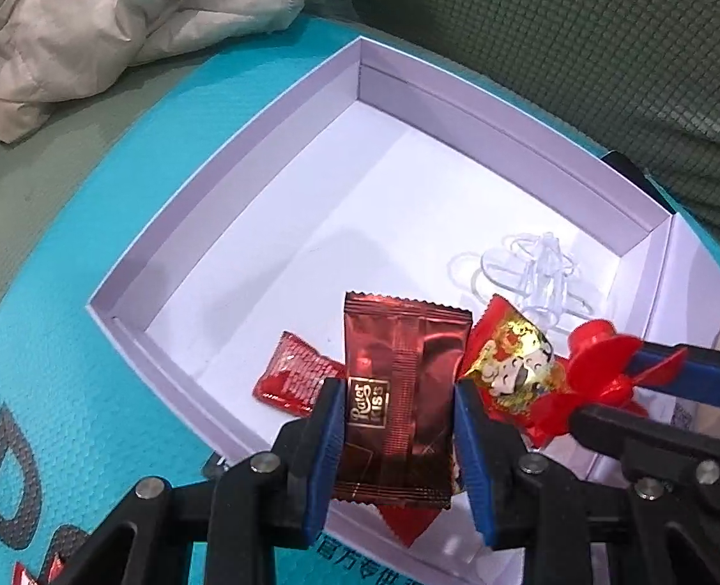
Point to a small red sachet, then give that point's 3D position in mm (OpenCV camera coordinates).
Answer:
(296, 379), at (-32, 43, 188)

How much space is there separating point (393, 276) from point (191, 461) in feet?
0.486

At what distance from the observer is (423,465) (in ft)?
0.363

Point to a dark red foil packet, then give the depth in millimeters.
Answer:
(398, 403), 114 millimeters

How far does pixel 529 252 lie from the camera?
0.710 feet

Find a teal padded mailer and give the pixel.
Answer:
(48, 312)

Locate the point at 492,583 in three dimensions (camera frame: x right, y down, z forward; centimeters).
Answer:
(5.4, 12.9, 13.1)

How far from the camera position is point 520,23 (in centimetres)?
23.8

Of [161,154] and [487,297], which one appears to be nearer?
[487,297]

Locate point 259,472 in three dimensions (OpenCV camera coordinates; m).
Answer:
(-0.022, 0.037, 0.074)

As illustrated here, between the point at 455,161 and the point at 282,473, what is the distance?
8.64 inches

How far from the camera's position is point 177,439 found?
7.22 inches

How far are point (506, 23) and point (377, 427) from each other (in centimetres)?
30.8

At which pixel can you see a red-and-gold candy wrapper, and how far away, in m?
(511, 359), 0.170 m

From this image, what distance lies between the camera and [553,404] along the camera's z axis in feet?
0.334

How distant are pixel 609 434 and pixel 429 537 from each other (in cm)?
11.3

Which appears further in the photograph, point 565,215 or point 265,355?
point 565,215

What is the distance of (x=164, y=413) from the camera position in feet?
0.617

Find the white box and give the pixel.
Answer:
(258, 178)

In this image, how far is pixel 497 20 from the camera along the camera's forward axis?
0.811 ft

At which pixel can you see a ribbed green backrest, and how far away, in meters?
(636, 0), 0.156 meters

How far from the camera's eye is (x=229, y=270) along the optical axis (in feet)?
0.697

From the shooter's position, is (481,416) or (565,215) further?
(565,215)
